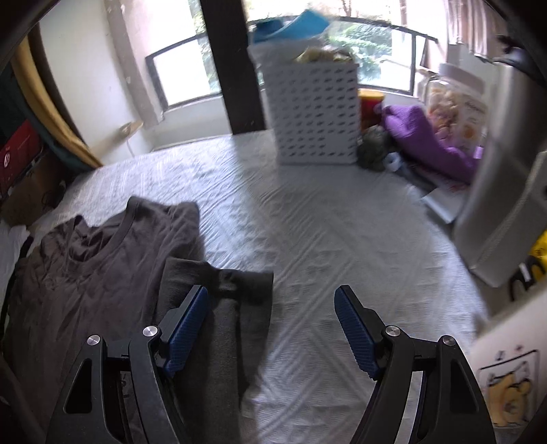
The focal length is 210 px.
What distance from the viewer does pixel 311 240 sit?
0.520 feet

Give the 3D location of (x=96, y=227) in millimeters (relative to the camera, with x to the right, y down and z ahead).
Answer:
(-248, -10, 223)

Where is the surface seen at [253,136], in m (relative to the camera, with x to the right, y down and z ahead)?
(-0.028, -0.151, 0.298)

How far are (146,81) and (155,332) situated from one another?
2.04 metres

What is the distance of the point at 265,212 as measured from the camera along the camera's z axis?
0.19m

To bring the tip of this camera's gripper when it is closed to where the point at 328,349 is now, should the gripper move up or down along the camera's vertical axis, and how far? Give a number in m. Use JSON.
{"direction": "down", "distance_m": 0.031}

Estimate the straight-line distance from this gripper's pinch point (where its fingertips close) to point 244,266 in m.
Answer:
0.04

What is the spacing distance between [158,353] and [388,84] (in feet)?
6.64

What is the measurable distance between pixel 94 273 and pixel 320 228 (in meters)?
0.24

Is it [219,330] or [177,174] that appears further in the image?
[177,174]

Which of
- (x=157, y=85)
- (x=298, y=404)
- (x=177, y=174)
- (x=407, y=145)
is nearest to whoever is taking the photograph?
(x=298, y=404)

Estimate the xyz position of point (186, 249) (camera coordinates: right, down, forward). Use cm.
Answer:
(-6.7, 1.1, 15.7)

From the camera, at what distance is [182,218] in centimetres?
18.0

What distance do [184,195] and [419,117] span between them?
264 mm

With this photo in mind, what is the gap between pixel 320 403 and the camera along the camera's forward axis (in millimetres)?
87

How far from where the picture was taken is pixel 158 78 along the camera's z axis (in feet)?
4.24

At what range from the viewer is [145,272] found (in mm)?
161

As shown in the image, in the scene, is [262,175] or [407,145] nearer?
[407,145]

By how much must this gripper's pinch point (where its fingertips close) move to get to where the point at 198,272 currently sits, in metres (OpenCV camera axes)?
(-0.050, -0.011, 0.006)

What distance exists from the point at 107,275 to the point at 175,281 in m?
0.11

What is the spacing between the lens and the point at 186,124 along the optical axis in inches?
62.04

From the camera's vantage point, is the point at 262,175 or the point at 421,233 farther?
the point at 262,175

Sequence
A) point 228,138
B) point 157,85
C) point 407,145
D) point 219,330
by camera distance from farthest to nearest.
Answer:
1. point 157,85
2. point 228,138
3. point 407,145
4. point 219,330

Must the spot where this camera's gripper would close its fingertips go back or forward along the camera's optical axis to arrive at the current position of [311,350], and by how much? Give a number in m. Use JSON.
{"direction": "back", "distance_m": 0.021}

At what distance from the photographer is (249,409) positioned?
0.09m

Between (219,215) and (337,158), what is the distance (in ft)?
0.45

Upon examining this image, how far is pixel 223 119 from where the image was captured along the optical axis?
1.56 m
